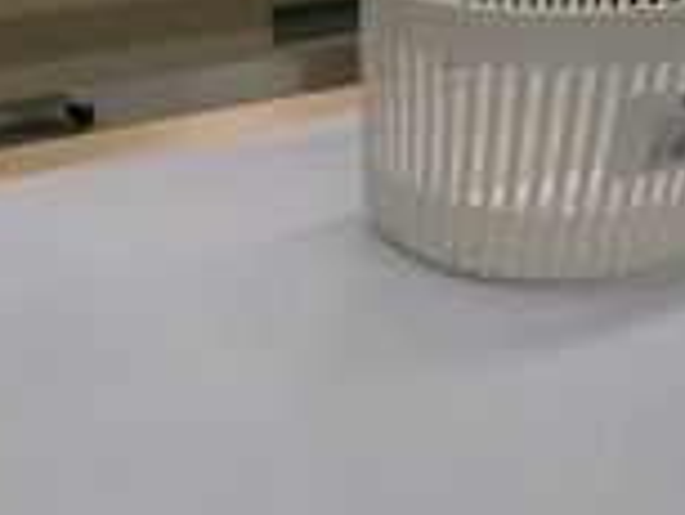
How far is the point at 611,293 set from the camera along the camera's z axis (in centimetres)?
36.4

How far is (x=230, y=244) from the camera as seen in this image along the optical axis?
39.5 cm

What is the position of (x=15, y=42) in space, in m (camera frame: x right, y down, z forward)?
(-0.500, -0.330, 1.436)

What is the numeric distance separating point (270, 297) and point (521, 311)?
0.088 meters

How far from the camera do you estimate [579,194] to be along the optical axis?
0.345 meters

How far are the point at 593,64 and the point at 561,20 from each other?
0.060 ft

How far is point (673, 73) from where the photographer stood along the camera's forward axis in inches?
12.92

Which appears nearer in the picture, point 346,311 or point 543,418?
point 543,418

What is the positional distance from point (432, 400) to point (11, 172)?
1.028 feet

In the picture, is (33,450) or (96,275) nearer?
(33,450)

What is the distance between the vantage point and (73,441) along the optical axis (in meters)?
0.277

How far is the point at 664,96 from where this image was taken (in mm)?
332

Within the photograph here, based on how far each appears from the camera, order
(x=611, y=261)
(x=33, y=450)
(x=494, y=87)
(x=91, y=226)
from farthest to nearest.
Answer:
(x=91, y=226), (x=611, y=261), (x=494, y=87), (x=33, y=450)

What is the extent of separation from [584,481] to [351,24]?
1526 millimetres

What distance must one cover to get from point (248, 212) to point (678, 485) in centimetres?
21.3

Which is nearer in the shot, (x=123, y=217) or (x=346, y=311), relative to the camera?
(x=346, y=311)

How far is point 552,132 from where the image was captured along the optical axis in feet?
1.098

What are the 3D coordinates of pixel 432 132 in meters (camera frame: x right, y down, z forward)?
(0.030, -0.044, 0.351)

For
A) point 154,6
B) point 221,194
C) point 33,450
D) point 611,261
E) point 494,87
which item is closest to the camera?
point 33,450

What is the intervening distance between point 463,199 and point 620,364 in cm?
7.7

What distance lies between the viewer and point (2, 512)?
24.9 cm

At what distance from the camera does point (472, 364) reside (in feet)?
1.051

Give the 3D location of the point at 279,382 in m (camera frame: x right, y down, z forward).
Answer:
(-0.021, 0.040, 0.308)
